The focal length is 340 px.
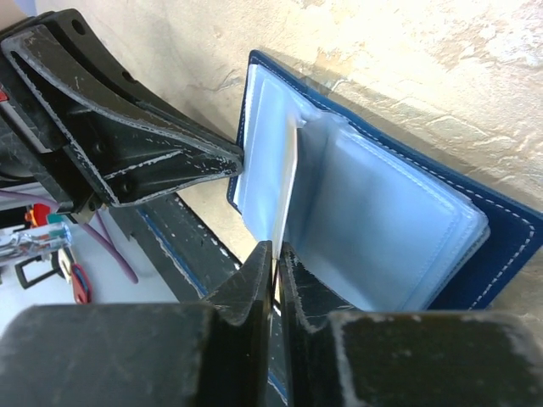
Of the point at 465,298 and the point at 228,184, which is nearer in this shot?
the point at 465,298

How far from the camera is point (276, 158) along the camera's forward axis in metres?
0.174

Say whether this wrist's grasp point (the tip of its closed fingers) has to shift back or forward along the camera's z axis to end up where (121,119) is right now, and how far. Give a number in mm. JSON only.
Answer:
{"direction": "forward", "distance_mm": 20}

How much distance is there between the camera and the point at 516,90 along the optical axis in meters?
0.105

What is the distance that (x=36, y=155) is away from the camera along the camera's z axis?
0.167 m

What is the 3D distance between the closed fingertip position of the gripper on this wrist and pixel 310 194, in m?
0.032

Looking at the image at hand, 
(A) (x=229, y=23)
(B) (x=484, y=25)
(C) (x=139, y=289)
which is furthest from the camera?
(C) (x=139, y=289)

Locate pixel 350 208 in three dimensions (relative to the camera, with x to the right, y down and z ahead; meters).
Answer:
(0.031, 0.000, 0.144)

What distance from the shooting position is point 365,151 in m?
0.130

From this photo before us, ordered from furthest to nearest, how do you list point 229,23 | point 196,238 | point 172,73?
point 196,238
point 172,73
point 229,23

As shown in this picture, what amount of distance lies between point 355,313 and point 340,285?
5.14 inches

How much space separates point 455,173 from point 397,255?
3.7 cm

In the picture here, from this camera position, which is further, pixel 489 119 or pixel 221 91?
pixel 221 91

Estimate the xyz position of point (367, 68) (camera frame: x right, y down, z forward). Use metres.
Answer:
(0.038, -0.059, 0.140)

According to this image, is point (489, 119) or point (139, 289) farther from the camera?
point (139, 289)

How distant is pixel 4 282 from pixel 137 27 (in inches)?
116.88

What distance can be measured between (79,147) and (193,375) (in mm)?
177

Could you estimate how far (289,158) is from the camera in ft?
0.505

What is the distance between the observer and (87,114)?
0.175m

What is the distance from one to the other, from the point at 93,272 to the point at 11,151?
524 mm

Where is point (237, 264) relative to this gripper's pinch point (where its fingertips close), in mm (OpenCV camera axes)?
(-29, 24, 102)

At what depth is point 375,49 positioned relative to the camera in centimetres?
13.5

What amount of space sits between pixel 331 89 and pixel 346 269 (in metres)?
0.084

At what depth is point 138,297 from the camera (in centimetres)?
44.3

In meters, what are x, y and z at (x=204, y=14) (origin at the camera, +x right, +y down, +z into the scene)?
(-0.046, -0.122, 0.208)

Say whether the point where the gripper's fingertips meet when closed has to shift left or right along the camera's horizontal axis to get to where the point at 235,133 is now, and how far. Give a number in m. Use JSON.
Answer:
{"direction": "left", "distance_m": 0.026}

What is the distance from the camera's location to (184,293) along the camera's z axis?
32.4 centimetres
